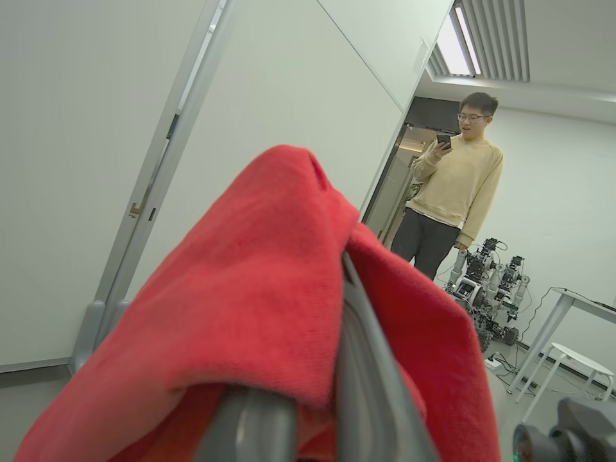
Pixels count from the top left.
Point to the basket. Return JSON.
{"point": null}
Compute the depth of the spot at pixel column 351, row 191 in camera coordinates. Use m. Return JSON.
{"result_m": 1.48}
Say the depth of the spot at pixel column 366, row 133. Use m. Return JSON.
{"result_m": 1.40}
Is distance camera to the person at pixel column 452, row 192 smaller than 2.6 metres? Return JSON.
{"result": true}
